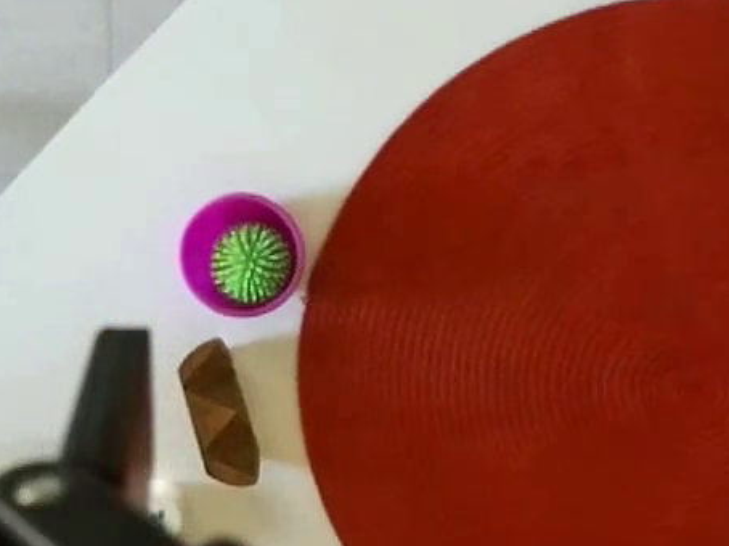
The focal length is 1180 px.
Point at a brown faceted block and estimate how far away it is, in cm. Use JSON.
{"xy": [222, 413], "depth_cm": 57.2}
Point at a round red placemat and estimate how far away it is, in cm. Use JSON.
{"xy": [715, 273], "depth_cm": 55.2}
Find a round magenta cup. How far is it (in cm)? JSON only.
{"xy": [198, 260], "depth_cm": 55.3}
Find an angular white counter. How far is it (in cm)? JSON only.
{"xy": [89, 273], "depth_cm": 59.6}
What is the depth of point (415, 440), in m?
0.584
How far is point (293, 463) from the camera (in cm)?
59.7
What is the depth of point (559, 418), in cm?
57.2
